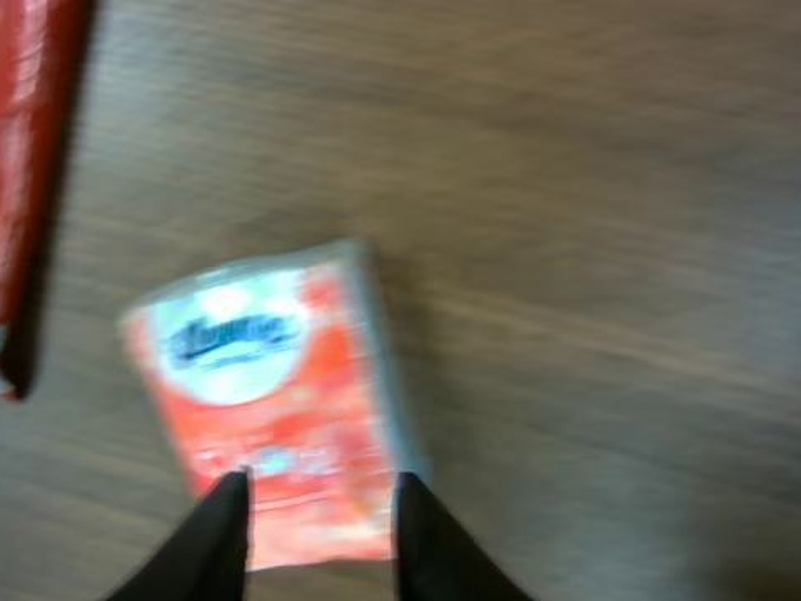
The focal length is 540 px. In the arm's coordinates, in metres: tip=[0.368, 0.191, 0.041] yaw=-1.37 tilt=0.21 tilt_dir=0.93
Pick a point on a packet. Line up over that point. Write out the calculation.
Packet: pixel (269, 393)
Going straight down, the gripper lands at: (339, 420)
Error right in the picture: about -0.016 m
Error up in the picture: about 0.006 m
Picture right, in the arm's axes = (cos(yaw), sin(yaw)) = (cos(-1.37), sin(-1.37)) = (0.199, -0.980)
Picture up, in the arm's axes = (-sin(yaw), cos(yaw)) = (0.980, 0.199)
Move = error right * picture right + error up * picture up = -0.016 * (0.199, -0.980) + 0.006 * (0.980, 0.199) = (0.003, 0.017) m
Goal = tip + move = (0.368, 0.191) + (0.003, 0.017) = (0.371, 0.208) m
Distance to move = sqrt(0.003^2 + 0.017^2) = 0.017 m
Lined up before the move (within 0.02 m)? 0.017 < 0.02, so yes
